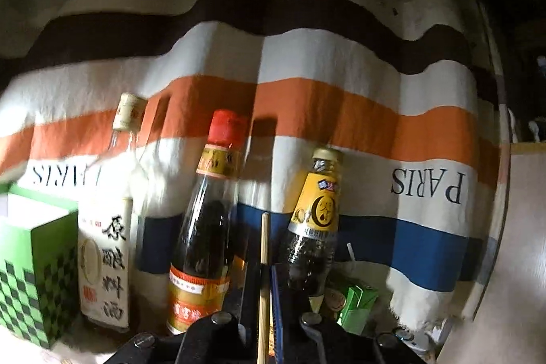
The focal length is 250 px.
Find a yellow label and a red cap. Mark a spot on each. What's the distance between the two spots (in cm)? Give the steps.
Yellow label: at (219, 162), depth ~ 21.7 cm
Red cap: at (228, 130), depth ~ 21.9 cm
Offset in the image plane ~ 3.2 cm
Depth offset = 21.9 - 21.7 = 0.2 cm
Straight-line distance = sqrt(offset in the image plane**2 + depth offset**2) = sqrt(3.2**2 + 0.2**2) = 3.2 cm
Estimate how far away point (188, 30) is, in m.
0.217
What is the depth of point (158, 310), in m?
0.247
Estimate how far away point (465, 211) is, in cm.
20.0
